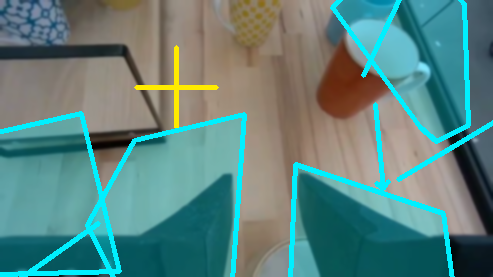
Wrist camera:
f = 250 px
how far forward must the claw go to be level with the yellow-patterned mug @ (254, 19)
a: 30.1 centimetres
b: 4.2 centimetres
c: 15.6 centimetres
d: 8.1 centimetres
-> a
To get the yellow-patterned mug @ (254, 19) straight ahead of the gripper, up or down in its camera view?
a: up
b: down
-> a
